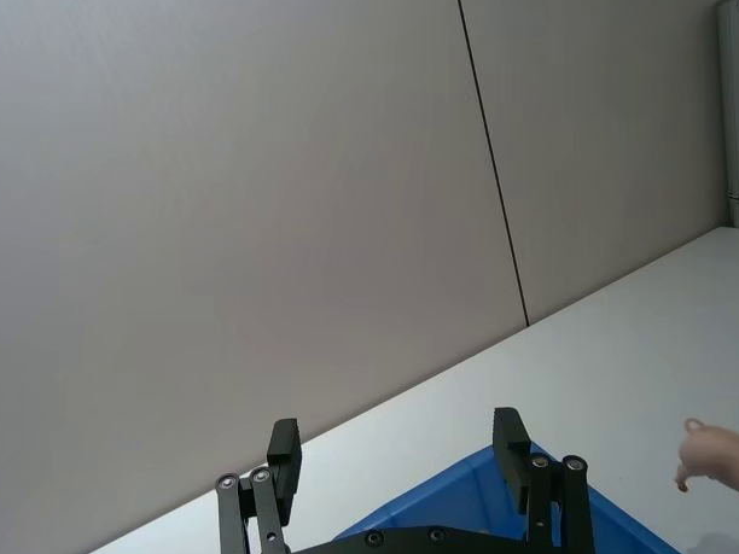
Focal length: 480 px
<question>Is the spot at pixel (162, 167) or is the spot at pixel (588, 248) the farther one from the camera? Tell me briefly.</question>
<answer>The spot at pixel (588, 248).</answer>
<question>For this image, is the spot at pixel (102, 303) less than 90 cm away from the camera? (Y/N)</question>
<answer>Y.</answer>
<question>In three-dimensional space, how far apart are the spot at pixel (102, 303) and the spot at pixel (336, 291)? Round it. Tell me briefly.</question>
<answer>That's roughly 24 cm.</answer>
<question>Estimate the distance that separates the spot at pixel (588, 248) and the spot at pixel (162, 167). Round it. Tell me briefly.</question>
<answer>approx 59 cm</answer>
<question>From where the camera sits, does the spot at pixel (533, 176) lie nearer than the spot at pixel (93, 444)? (Y/N)</question>
<answer>N.</answer>
<question>camera to the spot at pixel (336, 291) distance pls
Round it. Tell me briefly.</question>
<answer>About 56 cm from the camera.</answer>
